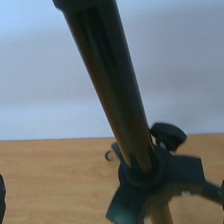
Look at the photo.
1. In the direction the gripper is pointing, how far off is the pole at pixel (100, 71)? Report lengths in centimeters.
Approximately 2.5 centimetres
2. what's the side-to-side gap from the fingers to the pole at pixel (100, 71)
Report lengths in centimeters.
Left: 0.5 centimetres
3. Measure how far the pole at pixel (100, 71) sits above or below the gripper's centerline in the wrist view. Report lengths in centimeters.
Up: 3.6 centimetres
